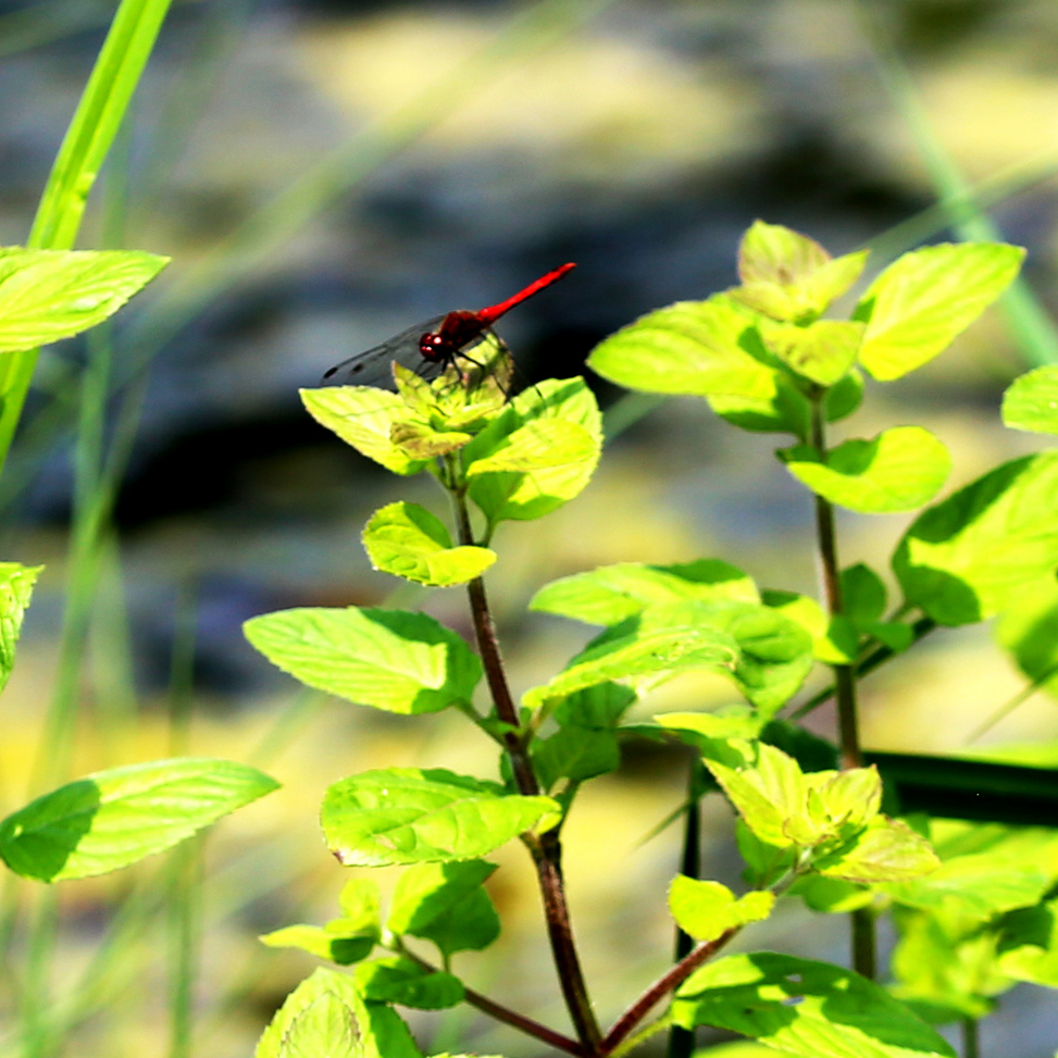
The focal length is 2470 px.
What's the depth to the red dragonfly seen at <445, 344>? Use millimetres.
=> 359 millimetres
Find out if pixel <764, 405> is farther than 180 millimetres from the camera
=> yep
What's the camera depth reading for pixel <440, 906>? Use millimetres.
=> 331 millimetres
